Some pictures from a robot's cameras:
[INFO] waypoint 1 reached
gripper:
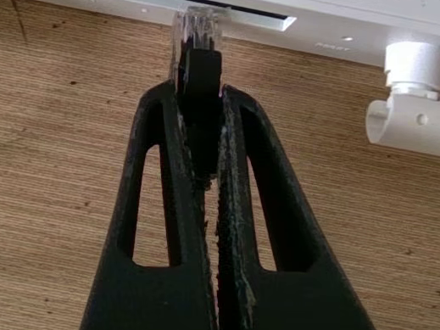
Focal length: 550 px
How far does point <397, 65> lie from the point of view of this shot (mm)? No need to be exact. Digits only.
132
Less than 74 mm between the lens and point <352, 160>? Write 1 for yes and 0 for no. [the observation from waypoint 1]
0
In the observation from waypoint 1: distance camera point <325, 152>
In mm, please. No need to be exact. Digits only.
152
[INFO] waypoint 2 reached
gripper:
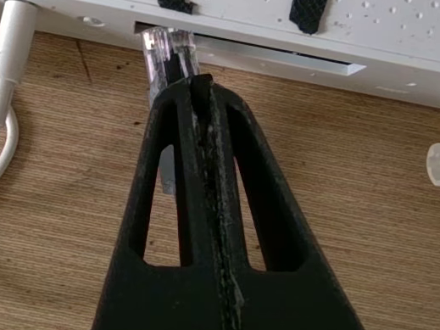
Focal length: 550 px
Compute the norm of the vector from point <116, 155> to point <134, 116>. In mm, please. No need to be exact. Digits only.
12
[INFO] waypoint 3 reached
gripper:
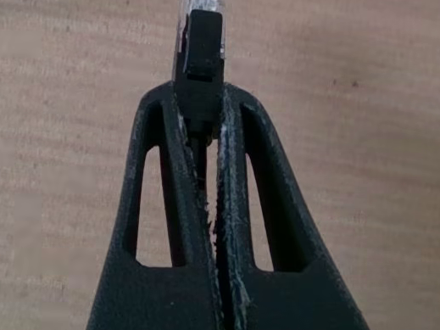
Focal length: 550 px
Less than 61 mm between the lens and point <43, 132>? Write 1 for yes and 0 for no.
0
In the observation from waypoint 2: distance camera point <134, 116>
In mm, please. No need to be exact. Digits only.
147
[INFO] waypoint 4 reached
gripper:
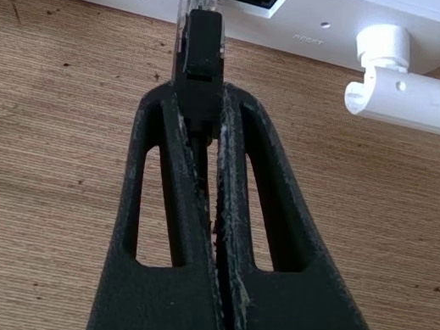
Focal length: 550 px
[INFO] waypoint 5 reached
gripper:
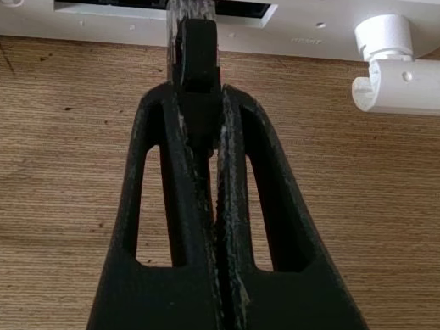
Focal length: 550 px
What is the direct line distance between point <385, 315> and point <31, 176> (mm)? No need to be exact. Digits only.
96
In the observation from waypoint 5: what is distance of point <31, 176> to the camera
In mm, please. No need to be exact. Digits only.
134
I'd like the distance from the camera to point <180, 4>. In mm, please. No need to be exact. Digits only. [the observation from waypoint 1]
130
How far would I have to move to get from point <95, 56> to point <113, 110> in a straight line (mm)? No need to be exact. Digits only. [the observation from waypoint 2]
16
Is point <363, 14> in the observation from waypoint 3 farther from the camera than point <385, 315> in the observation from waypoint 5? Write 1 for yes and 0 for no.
1
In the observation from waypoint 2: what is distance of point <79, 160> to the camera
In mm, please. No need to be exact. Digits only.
144
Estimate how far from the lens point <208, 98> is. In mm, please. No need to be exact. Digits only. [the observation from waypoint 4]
114
